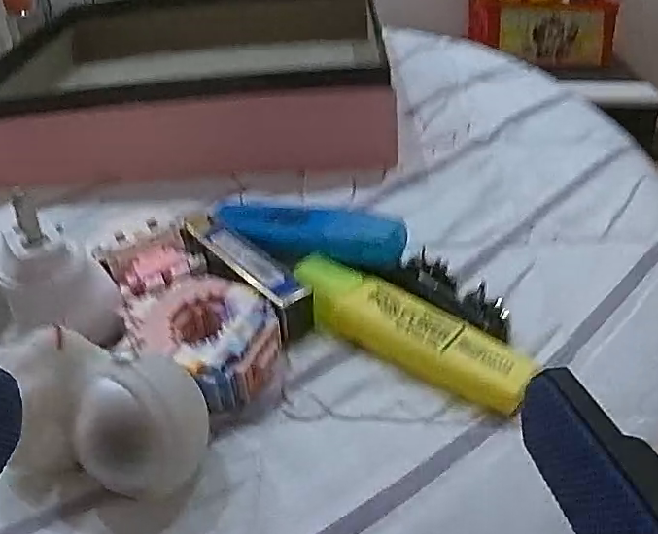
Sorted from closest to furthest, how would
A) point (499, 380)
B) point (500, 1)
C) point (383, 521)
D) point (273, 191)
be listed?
point (383, 521) → point (499, 380) → point (273, 191) → point (500, 1)

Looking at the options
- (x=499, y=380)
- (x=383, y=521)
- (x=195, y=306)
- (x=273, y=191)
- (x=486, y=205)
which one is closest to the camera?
(x=383, y=521)

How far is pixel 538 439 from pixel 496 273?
15.1 centimetres

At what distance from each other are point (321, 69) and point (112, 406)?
0.207m

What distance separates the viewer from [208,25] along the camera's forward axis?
1.622 ft

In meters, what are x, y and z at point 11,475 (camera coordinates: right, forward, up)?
(-0.106, 0.177, -0.075)

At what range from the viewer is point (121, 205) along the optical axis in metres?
0.315

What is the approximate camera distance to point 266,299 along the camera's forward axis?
226 mm

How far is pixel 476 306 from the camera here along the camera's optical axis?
0.734 feet

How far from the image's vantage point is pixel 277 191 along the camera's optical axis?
12.44 inches

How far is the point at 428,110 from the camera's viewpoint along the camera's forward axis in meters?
0.380

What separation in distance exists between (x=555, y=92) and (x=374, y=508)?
1.090 feet

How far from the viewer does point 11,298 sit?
0.669 feet

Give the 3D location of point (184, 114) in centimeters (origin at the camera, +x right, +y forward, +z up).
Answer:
(-7.8, 31.1, 8.2)

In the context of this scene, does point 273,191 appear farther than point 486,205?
Yes

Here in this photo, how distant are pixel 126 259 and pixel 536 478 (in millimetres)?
183

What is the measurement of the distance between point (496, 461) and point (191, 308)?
0.396 feet

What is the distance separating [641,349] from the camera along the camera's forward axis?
21.0 centimetres

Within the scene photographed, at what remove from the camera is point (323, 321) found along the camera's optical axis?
233mm

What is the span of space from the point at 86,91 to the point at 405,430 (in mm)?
246

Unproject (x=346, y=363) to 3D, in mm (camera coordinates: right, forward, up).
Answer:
(7, 219, -36)

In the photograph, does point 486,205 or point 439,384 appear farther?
point 486,205

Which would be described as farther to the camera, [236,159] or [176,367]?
[236,159]
